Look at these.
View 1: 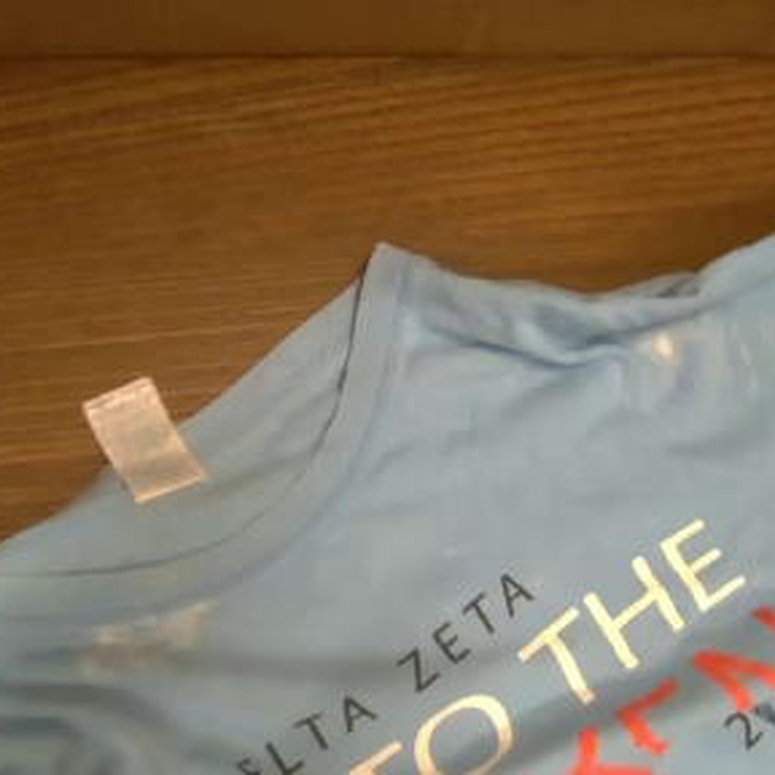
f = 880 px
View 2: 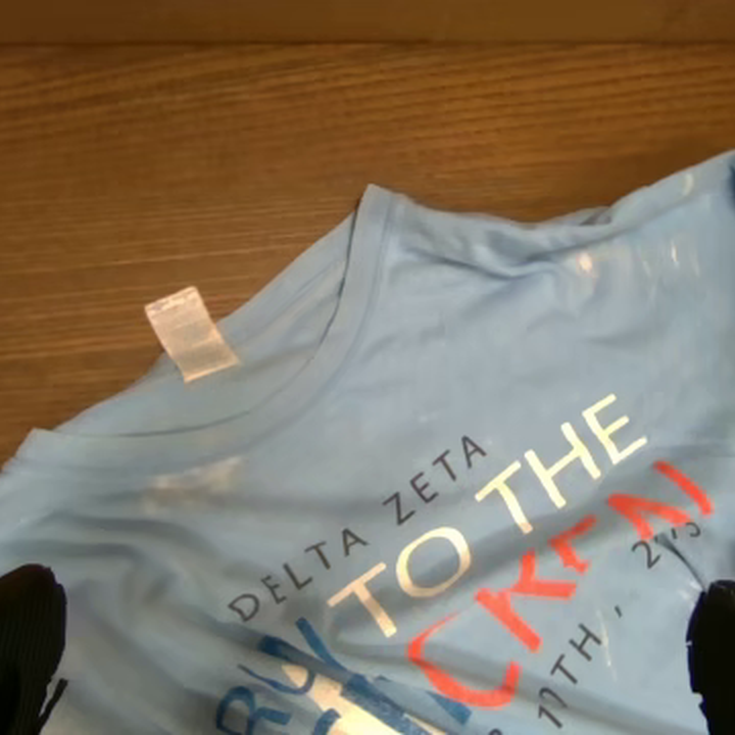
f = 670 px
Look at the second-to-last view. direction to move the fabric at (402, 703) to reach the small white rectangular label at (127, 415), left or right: left
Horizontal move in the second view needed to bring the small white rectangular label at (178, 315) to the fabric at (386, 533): right.
